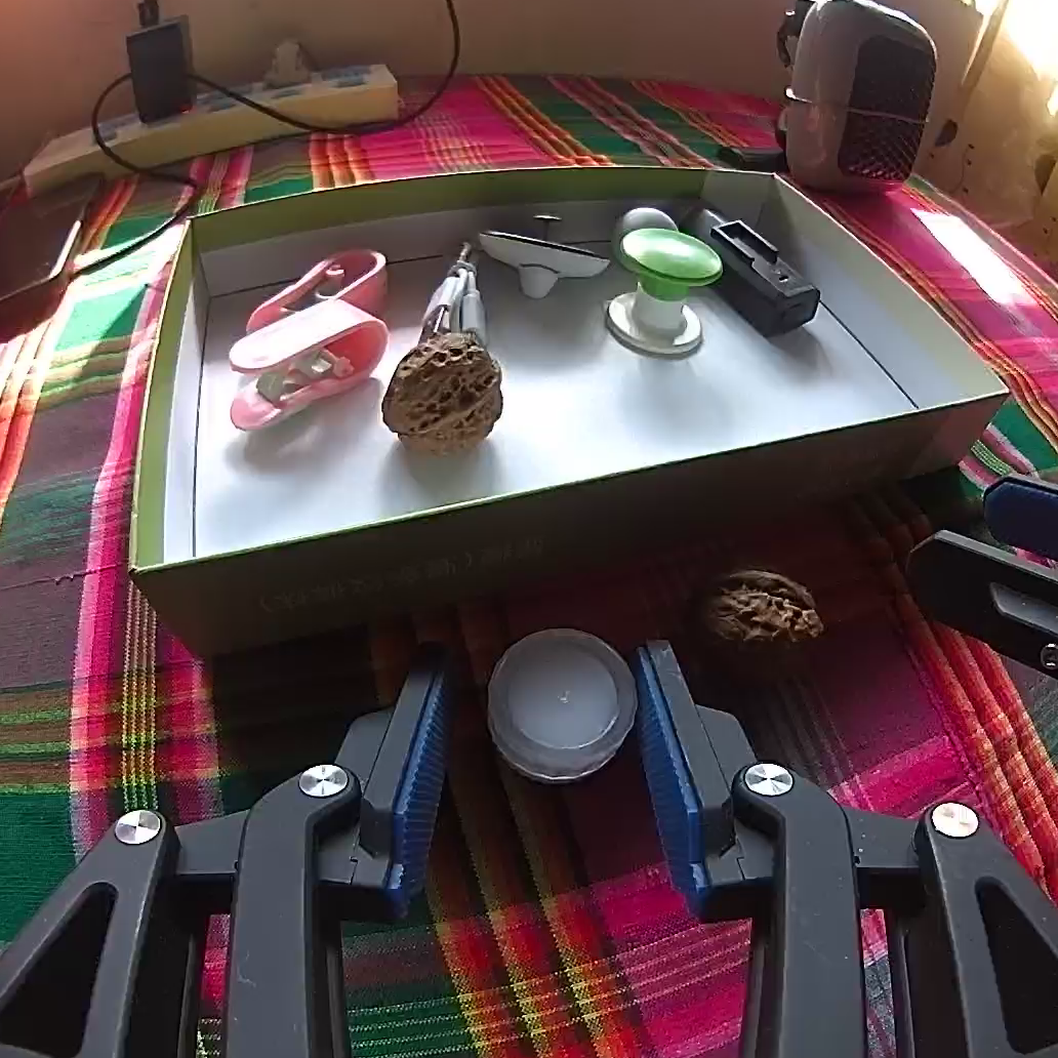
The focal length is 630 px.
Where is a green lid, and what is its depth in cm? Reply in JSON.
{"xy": [669, 262], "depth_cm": 18.2}
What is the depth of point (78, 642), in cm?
12.1
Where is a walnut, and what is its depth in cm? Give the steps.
Location: (441, 401)
Edges: (441, 335), (441, 452)
Apparent size = 452 − 335 = 117 px
Real size ≈ 2.9 cm
Distance = focal length × real size ÷ apparent size = 630 × 2.9 ÷ 117 = 15.6 cm
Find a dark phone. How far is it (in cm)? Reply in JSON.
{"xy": [31, 285], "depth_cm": 19.0}
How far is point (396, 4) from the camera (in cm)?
37.2
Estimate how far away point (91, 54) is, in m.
0.30
